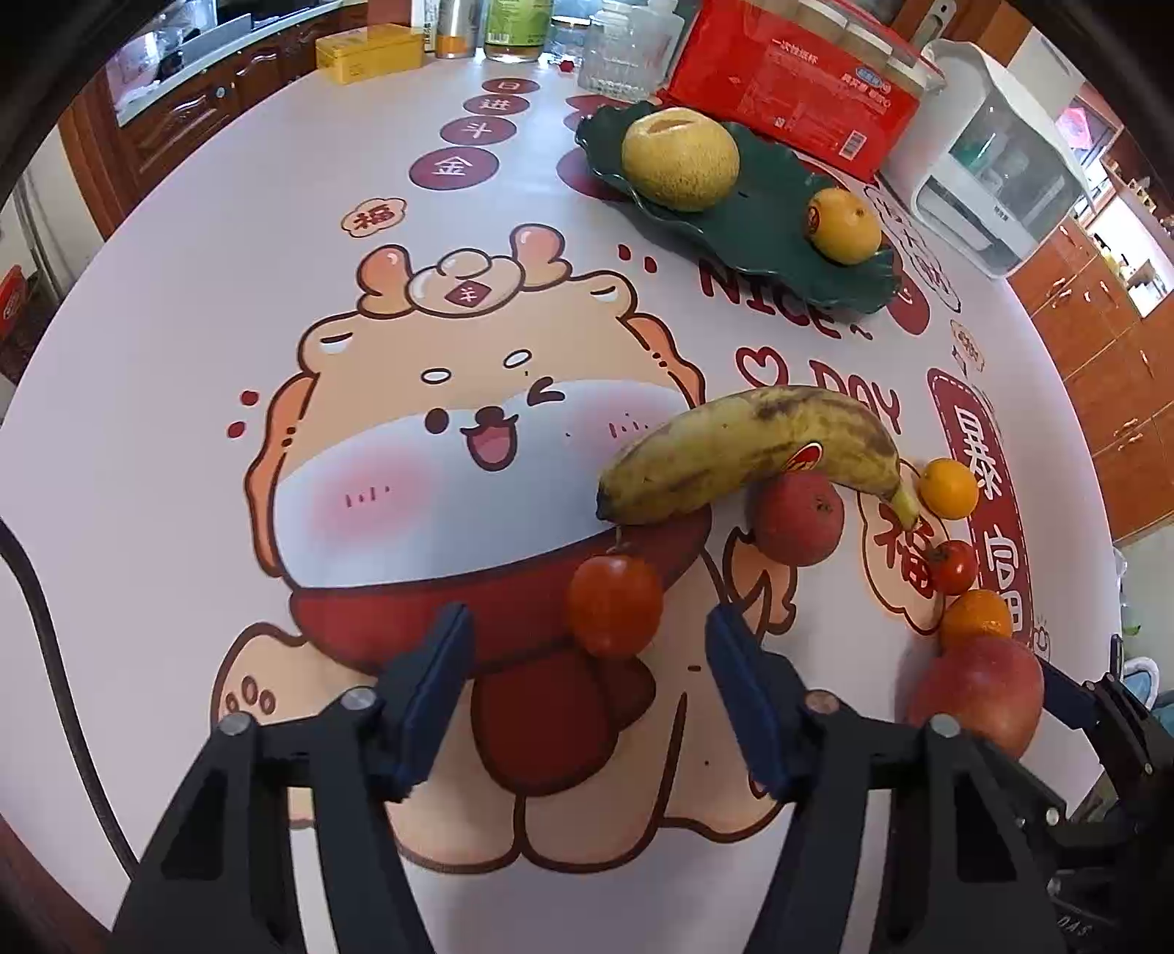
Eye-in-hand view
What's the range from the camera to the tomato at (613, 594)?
0.119 metres
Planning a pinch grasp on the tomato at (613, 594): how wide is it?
0.026 metres
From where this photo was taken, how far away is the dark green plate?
0.232 metres
